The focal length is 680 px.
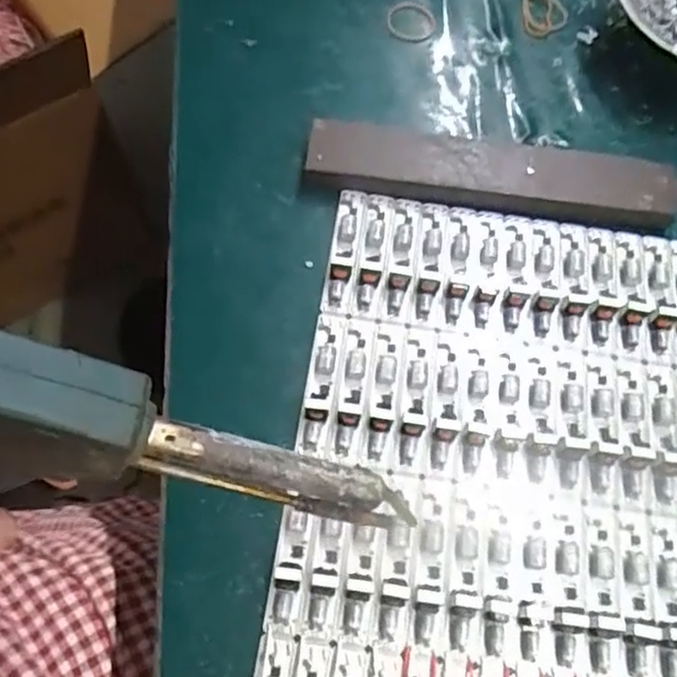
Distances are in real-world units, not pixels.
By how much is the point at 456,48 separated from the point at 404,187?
113 mm

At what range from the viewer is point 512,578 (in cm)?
29.6

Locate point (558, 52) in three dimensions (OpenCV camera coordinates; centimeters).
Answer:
(13.6, -17.7, 42.5)

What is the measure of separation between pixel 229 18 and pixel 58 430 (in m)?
0.339

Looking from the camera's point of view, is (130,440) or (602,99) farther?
(602,99)

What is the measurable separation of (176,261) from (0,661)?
0.220m

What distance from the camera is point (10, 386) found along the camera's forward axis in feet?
0.610

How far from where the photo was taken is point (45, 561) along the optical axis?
1.338ft

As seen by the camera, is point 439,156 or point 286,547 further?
point 439,156

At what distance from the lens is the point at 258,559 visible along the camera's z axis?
0.299 meters

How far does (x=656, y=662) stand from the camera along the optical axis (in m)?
0.280

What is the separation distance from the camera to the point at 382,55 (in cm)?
42.7

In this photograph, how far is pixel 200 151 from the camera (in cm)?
38.6

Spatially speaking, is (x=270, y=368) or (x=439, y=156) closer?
(x=270, y=368)

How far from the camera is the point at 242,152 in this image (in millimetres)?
387

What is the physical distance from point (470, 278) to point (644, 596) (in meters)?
0.167

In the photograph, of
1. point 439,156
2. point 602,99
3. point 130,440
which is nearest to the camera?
point 130,440

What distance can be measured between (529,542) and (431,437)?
0.063 m

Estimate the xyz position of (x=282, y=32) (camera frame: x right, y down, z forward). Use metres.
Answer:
(-0.035, -0.194, 0.440)

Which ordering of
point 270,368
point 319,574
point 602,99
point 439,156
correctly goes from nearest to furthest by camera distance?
point 319,574 → point 270,368 → point 439,156 → point 602,99

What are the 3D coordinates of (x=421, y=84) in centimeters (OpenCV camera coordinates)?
(4.9, -15.1, 41.0)

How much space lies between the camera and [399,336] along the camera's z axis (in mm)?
343

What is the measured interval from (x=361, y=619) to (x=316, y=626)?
19 mm
